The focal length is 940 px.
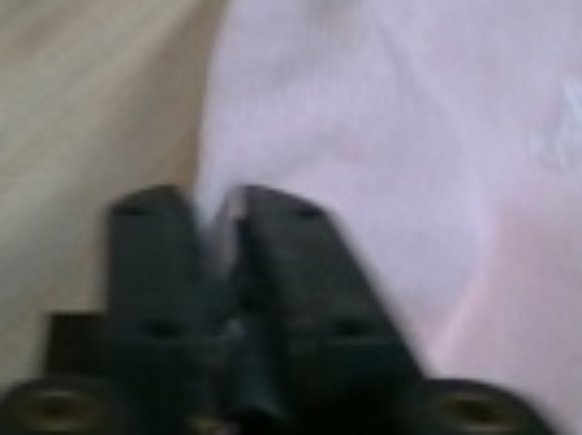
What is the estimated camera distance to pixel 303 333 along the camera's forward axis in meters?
0.077

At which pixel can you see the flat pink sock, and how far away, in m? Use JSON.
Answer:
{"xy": [485, 92], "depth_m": 0.134}

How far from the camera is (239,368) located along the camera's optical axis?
3.25 inches

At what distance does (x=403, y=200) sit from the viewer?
12.3 cm

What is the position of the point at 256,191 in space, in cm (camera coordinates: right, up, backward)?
(-0.4, 0.3, -10.1)

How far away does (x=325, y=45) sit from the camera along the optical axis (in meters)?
0.125

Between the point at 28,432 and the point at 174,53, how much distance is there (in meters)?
0.080

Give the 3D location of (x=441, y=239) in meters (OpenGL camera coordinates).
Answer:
(0.018, -0.003, -0.124)

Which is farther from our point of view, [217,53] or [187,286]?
[217,53]

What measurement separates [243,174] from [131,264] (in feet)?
0.104

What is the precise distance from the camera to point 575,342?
0.129m

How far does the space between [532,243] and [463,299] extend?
1.5cm

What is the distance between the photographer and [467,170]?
0.427ft

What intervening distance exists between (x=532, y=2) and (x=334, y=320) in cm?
7.9

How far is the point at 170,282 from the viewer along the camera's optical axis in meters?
0.083

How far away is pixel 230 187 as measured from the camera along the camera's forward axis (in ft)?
0.367

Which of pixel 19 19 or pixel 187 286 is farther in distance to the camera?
pixel 19 19
